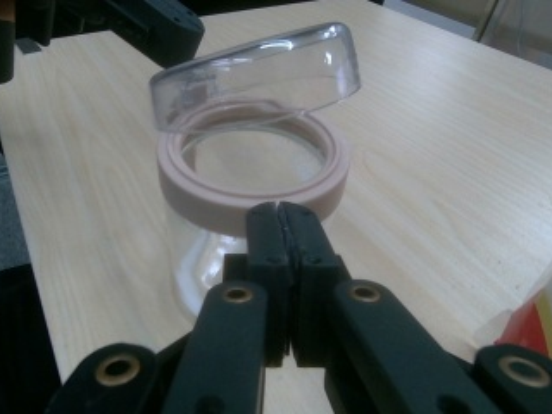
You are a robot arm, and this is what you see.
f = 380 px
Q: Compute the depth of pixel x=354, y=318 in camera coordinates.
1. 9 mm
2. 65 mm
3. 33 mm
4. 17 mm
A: 2
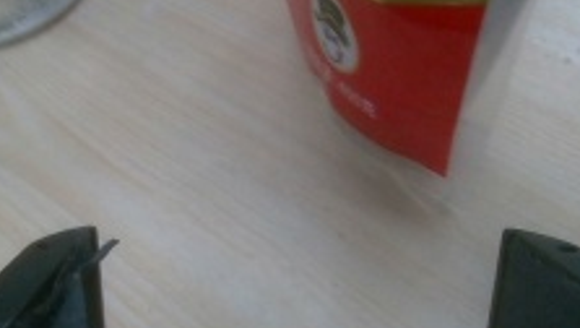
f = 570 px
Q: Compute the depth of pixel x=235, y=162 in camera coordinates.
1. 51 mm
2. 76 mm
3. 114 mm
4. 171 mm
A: 4
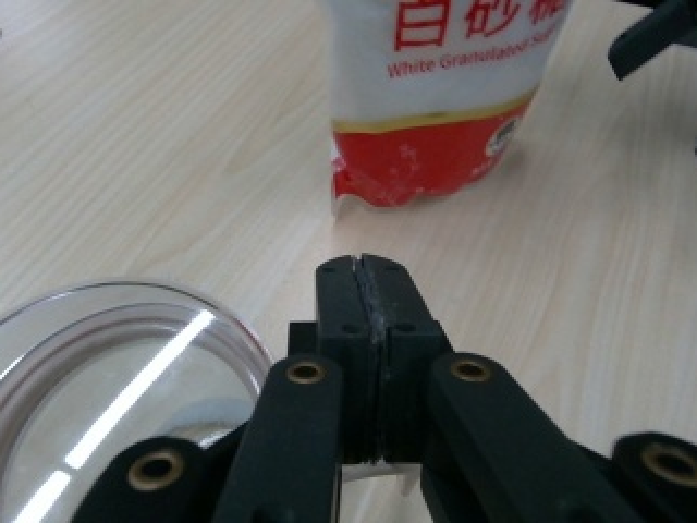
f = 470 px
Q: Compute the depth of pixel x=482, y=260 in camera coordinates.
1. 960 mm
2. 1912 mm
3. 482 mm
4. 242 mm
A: 4
